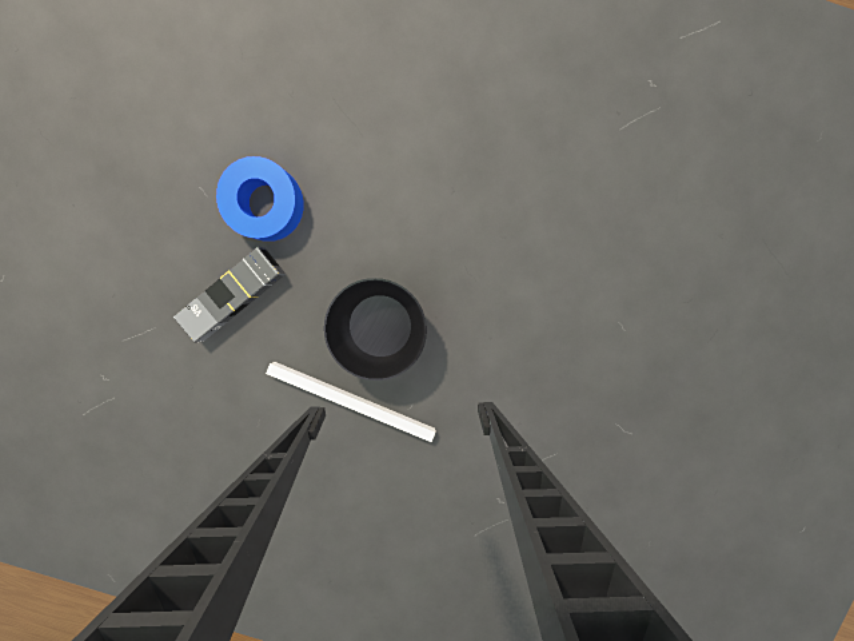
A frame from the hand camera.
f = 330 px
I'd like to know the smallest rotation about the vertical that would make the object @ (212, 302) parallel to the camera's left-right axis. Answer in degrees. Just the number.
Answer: 38
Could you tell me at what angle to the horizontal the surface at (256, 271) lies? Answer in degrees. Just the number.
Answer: 0
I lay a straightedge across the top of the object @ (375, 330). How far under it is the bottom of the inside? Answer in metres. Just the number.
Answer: 0.026
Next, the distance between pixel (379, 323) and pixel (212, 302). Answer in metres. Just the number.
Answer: 0.148
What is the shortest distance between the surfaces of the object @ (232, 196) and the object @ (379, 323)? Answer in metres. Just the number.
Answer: 0.075
